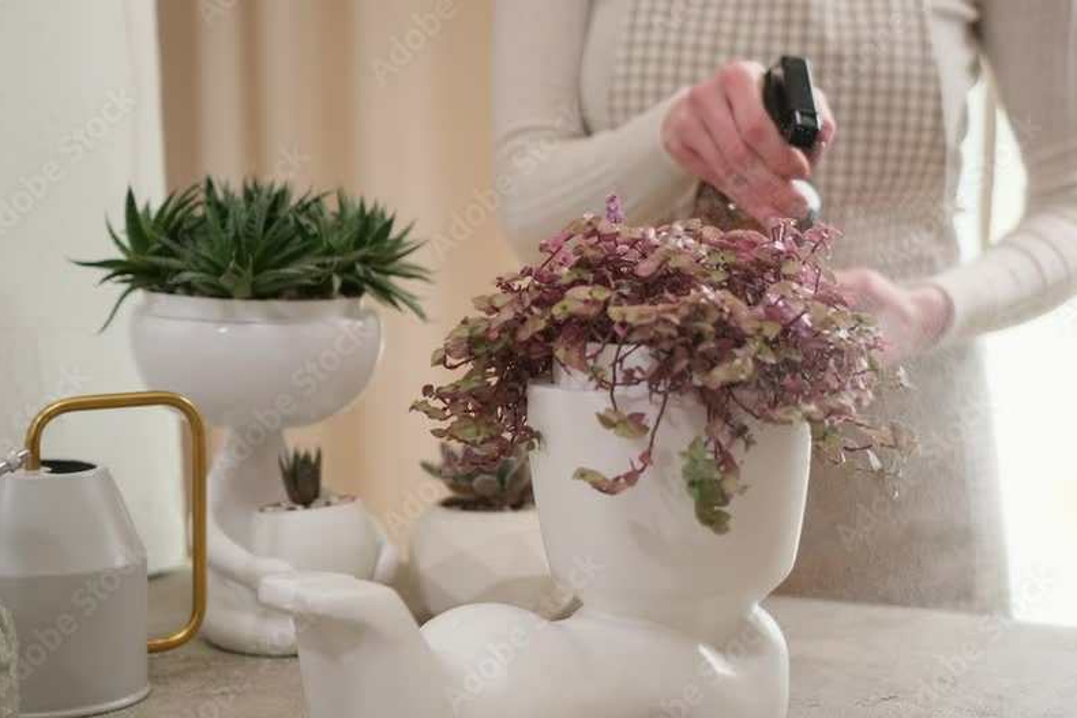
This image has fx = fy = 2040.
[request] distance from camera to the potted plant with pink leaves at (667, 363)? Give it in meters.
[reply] 1.00 m
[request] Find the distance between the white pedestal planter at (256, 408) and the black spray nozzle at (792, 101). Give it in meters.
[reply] 0.39 m
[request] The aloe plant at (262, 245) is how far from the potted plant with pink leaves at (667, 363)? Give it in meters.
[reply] 0.39 m
